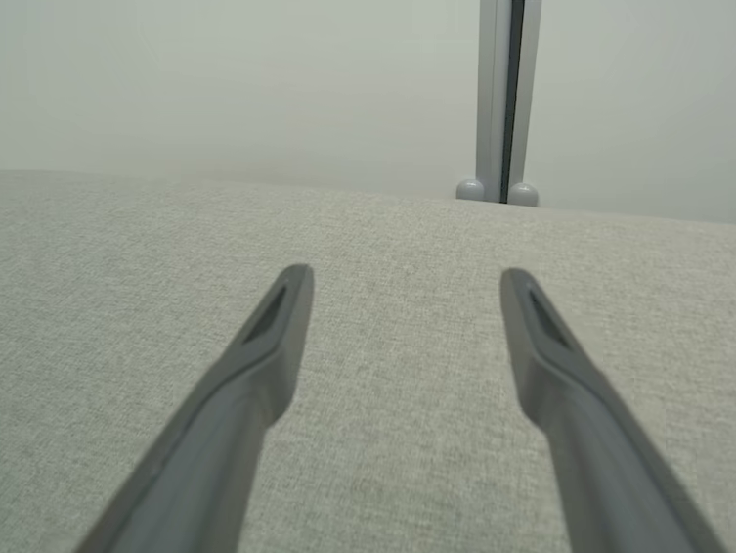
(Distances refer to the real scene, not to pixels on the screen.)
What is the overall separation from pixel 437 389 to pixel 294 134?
56.6 cm

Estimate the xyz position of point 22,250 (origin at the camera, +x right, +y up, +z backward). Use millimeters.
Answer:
(-236, 18, -342)

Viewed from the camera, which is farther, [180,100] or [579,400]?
[180,100]

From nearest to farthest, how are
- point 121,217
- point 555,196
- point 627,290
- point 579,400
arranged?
point 579,400, point 627,290, point 121,217, point 555,196

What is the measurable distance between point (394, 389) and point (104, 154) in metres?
0.840

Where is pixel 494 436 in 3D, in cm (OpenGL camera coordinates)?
(4.8, -6.0, -17.8)

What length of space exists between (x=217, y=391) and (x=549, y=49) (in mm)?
559

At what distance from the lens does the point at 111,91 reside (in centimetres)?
76.4

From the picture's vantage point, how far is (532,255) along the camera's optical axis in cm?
27.9

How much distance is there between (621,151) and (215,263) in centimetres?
48.4

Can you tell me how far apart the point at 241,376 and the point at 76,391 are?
18.2 cm

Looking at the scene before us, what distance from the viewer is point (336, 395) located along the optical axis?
0.203 m

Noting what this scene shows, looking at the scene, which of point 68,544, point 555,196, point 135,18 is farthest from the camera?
point 135,18

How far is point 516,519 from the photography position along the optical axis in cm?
15.4

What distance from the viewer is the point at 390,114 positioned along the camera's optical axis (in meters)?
0.620

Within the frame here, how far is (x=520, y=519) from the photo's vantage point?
15.3cm

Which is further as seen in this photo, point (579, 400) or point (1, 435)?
point (1, 435)

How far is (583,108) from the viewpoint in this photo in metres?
0.528

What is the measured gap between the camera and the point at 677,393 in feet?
0.607

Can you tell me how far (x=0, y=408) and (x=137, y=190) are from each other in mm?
252

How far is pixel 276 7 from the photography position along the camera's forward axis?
0.592m

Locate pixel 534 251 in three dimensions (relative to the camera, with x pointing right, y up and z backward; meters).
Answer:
(0.102, 0.016, -0.284)

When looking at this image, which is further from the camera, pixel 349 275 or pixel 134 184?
pixel 134 184
